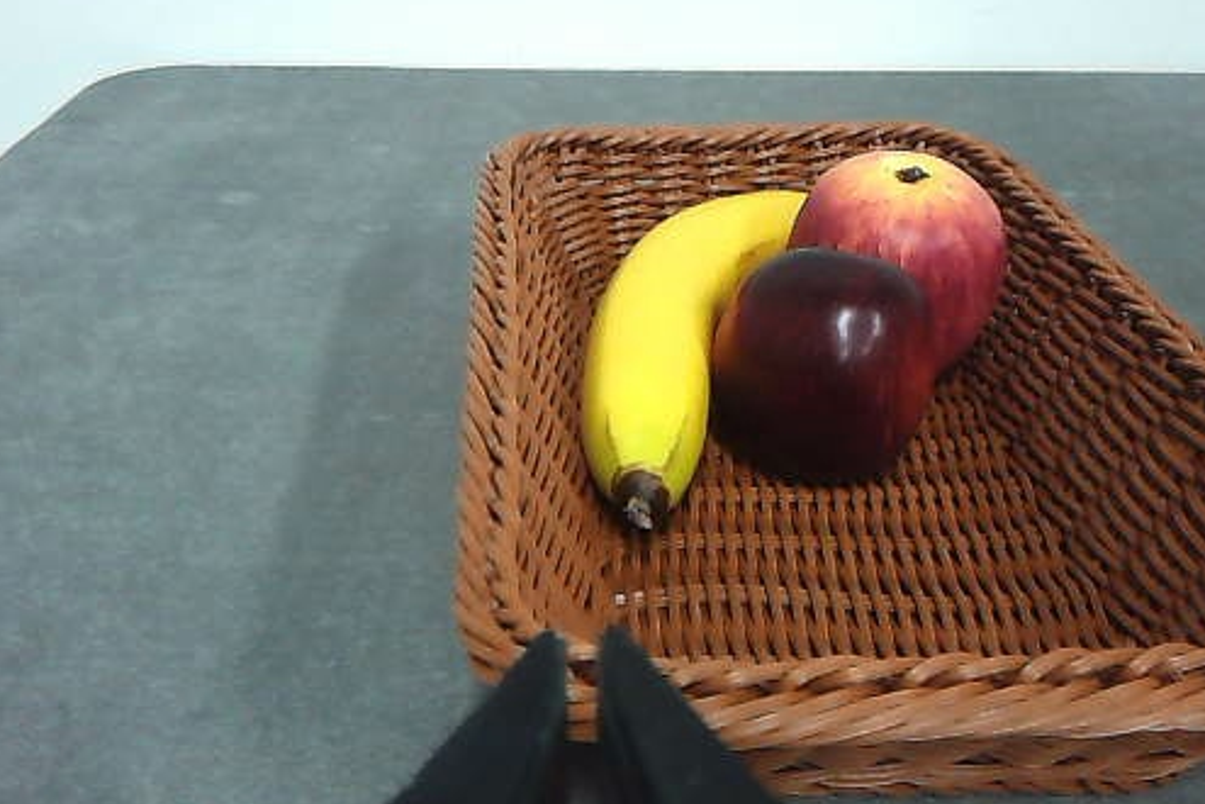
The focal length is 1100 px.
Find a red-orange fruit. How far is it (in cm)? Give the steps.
Pixel: (909, 225)
Edge pixels: (834, 166), (989, 310)
Apparent span = sqrt((989 - 834)**2 + (310 - 166)**2) = 212 px
True span ~ 6.7 cm
Depth = focal length * true span / apparent span = 1100 * 6.7 / 212 = 34.8 cm
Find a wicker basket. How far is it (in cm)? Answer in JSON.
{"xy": [1150, 495], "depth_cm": 28.3}
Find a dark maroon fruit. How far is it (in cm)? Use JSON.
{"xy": [821, 356], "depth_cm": 30.2}
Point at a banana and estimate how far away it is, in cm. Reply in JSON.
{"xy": [663, 332], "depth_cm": 32.6}
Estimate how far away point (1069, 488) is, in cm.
31.2
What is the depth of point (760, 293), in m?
0.318
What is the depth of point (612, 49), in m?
0.715
